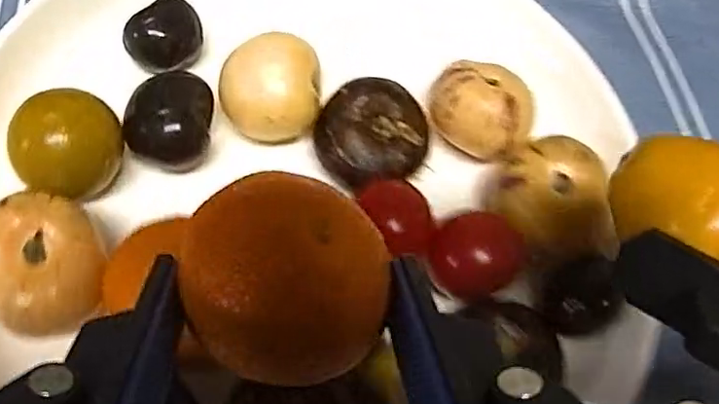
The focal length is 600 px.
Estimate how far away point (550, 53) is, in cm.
22.8
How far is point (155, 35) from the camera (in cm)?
22.0
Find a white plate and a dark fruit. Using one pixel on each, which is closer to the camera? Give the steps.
White plate: at (382, 0), depth ≈ 24.9 cm
Dark fruit: at (372, 128), depth ≈ 20.3 cm
Depths: 20.3 < 24.9
Closer: dark fruit
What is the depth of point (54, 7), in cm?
21.8
